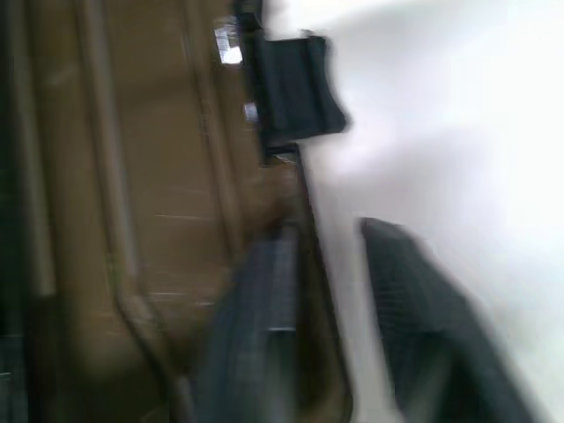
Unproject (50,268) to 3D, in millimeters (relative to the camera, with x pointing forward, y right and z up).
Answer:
(89, -58, -15)

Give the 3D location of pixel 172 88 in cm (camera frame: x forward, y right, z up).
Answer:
(10.8, -3.3, 3.8)

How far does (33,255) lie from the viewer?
0.290ft

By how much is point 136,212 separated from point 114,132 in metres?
0.024

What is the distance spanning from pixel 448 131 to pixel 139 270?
104mm

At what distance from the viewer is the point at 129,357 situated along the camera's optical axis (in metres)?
0.088

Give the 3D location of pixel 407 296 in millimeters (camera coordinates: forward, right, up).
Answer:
(67, 25, -16)

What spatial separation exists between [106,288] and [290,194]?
0.055m

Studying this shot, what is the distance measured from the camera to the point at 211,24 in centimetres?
10.8

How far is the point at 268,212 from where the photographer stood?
0.096 m

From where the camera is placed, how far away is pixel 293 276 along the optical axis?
7.3 cm

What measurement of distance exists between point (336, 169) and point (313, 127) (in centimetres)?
1.5

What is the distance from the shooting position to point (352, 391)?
0.087 m

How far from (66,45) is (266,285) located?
0.099 meters

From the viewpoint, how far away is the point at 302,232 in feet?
0.319

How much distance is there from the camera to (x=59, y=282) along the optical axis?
0.290 feet

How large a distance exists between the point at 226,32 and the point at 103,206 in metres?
0.065

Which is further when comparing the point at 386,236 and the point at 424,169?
the point at 424,169

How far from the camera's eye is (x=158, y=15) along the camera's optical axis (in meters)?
0.108
